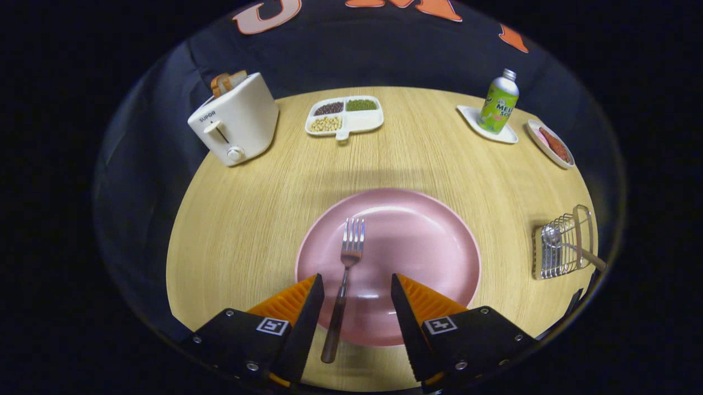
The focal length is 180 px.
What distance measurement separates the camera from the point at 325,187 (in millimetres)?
267

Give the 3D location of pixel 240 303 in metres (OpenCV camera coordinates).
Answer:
(-0.165, 0.174, 0.186)

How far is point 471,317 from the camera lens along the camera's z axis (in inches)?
2.18

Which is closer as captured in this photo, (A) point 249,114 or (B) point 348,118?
(A) point 249,114

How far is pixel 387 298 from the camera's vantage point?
171mm

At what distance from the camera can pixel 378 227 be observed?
215mm

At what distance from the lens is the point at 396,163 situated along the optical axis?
275mm

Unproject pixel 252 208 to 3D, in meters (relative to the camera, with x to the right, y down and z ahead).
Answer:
(-0.161, 0.020, 0.265)

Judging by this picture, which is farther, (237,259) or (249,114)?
(249,114)

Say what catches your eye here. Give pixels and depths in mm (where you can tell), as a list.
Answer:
- bottle [499, 105]
- toaster [236, 122]: 241 mm
- holder [562, 248]

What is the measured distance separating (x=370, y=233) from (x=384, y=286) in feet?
0.24

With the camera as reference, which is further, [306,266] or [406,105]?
[406,105]

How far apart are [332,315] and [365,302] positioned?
0.04 m

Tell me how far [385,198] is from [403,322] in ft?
0.54

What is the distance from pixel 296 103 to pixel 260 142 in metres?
0.24

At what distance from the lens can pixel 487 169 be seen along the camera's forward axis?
247 millimetres

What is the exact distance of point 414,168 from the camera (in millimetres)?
266

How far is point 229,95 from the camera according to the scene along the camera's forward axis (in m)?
0.20
